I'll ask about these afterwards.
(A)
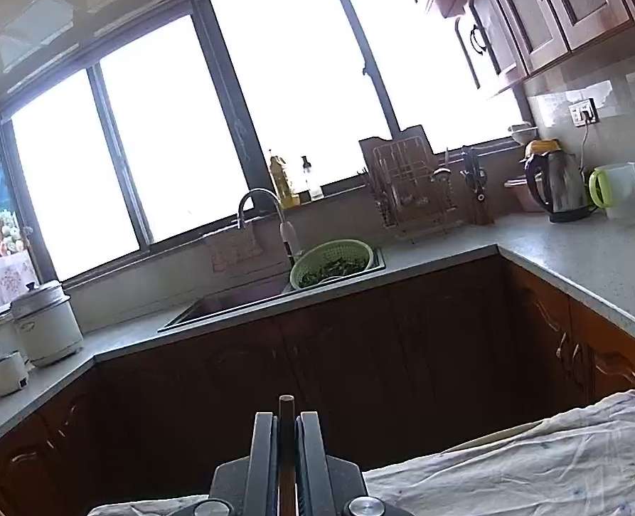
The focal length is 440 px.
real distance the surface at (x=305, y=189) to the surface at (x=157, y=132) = 3 feet
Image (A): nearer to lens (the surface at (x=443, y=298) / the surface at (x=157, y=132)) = the surface at (x=443, y=298)
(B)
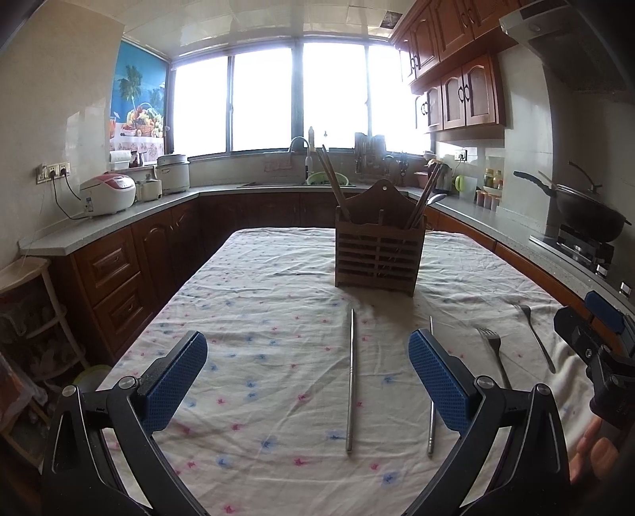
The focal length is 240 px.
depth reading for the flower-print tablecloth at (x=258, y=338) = 1 foot
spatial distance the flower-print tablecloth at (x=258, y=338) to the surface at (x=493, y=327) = 1 foot
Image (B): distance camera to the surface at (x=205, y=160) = 7 feet
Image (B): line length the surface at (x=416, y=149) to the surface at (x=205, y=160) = 7 feet
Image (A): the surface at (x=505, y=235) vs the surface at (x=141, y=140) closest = the surface at (x=505, y=235)
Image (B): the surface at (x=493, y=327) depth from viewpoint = 1 foot
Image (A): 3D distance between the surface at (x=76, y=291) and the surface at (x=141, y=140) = 3 feet
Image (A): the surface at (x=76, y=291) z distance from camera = 7 feet
